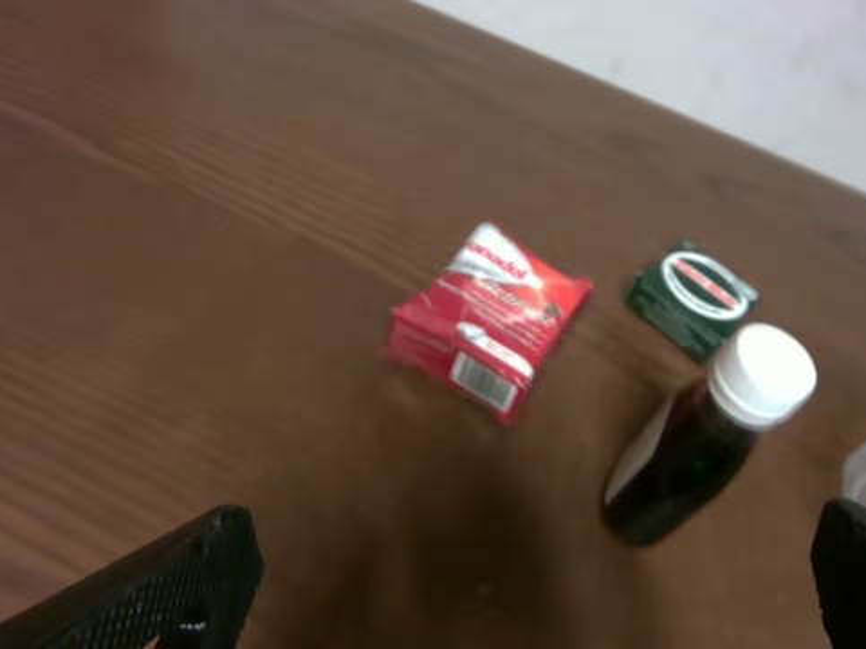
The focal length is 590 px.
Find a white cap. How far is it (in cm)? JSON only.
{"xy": [764, 377], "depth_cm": 18.8}
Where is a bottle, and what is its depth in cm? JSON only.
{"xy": [684, 458], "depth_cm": 21.4}
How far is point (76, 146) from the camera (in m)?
0.323
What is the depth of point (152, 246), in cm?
29.3
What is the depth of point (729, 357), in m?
0.194
